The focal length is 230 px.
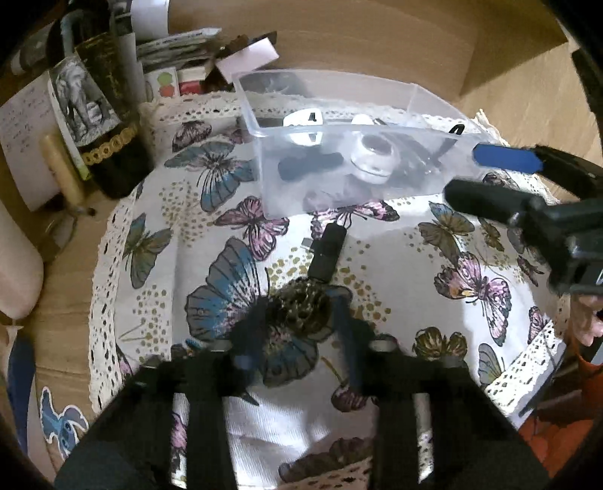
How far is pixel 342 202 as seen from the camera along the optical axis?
0.573 feet

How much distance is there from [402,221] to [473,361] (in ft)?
0.410

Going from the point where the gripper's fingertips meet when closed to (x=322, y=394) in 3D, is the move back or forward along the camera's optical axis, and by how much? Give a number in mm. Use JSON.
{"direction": "back", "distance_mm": 30}

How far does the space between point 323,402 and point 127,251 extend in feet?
0.552

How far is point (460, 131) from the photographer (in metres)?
0.142

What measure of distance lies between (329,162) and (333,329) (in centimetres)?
9.9

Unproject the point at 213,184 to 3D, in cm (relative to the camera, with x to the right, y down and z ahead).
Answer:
(-7.4, -4.9, 18.2)

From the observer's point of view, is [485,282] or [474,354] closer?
[474,354]

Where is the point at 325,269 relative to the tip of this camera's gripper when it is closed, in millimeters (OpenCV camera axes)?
(15, -19, 12)

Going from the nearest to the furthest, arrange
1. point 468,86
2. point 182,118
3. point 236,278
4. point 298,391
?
point 298,391
point 236,278
point 182,118
point 468,86

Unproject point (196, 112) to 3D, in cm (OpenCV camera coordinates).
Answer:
(-11.8, -14.6, 21.1)

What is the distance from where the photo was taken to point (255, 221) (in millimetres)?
163

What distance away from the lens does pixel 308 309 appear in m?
0.120

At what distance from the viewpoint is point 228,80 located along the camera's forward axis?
21.6 cm

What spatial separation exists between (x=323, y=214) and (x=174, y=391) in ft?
0.484

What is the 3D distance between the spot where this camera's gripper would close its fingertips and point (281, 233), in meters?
0.052

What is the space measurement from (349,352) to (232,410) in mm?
69

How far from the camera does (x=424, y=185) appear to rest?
0.615 ft

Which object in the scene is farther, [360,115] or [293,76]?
[360,115]

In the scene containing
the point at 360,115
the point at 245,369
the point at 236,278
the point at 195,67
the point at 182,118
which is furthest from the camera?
the point at 360,115

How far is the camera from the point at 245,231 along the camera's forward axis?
0.158 meters

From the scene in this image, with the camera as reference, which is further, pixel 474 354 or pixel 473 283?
pixel 473 283

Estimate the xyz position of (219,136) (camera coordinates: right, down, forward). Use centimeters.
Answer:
(-9.0, -11.7, 22.2)

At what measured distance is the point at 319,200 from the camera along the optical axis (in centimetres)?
16.5

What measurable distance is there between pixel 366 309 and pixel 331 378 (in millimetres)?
47

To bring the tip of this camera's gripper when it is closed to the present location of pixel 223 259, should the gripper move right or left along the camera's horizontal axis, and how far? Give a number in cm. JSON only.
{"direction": "left", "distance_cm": 5.0}

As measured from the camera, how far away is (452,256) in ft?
0.536
